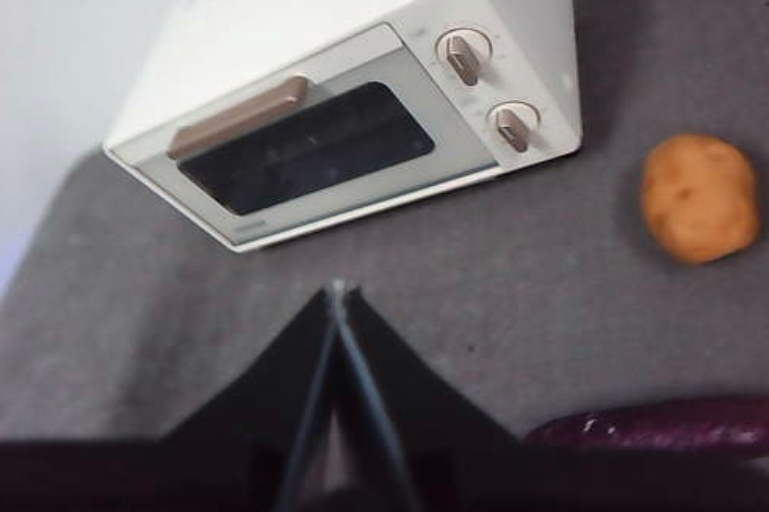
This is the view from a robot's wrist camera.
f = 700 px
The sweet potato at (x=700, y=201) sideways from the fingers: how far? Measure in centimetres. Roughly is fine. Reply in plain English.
The lateral shift required before the jaws line up with the sweet potato at (x=700, y=201) is 21 cm right.
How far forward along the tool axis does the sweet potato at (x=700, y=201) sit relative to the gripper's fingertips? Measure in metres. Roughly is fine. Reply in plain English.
Only counting the approach direction, the sweet potato at (x=700, y=201) is forward of the fingertip plane by 0.27 m.
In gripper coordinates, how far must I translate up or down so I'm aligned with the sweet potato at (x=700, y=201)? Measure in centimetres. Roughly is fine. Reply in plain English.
In gripper coordinates, the vertical correction needed to align with the sweet potato at (x=700, y=201) is 10 cm down.
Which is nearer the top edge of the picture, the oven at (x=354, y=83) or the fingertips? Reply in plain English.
The oven at (x=354, y=83) is nearer the top of the picture than the fingertips.
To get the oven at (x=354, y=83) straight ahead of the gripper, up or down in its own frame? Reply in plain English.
To aim directly at the oven at (x=354, y=83), the end effector must shift, in its own frame, down.
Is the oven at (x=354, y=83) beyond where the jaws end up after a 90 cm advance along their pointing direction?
no
